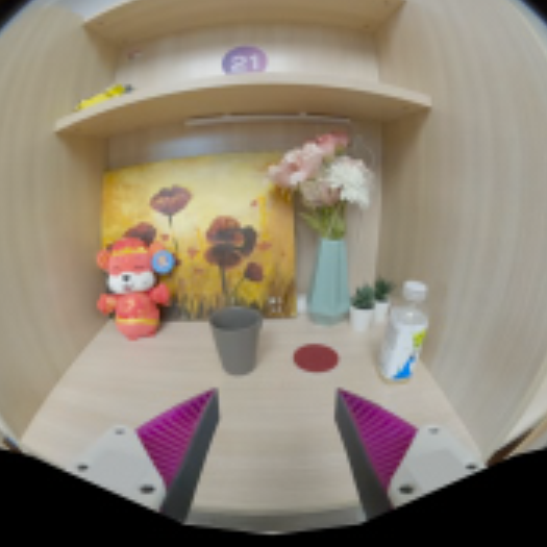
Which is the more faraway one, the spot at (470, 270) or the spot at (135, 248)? the spot at (135, 248)
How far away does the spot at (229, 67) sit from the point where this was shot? 55.3 centimetres
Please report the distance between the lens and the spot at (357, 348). 53.9 centimetres
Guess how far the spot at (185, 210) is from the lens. 61.6 centimetres
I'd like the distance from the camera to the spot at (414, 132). 46.0 centimetres
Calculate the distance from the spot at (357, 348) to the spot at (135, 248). 52.6 centimetres
